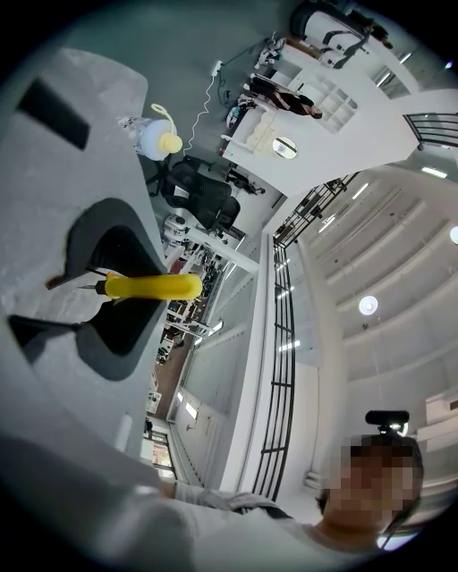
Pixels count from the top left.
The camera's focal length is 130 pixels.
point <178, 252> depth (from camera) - 10.0 ft.
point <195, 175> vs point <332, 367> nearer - Point <195, 175>.
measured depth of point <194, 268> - 10.2 ft.
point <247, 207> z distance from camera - 17.7 ft.
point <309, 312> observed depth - 18.4 ft.
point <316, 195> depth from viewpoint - 12.9 ft.
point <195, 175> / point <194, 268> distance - 7.3 ft.
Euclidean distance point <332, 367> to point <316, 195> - 19.1 ft.
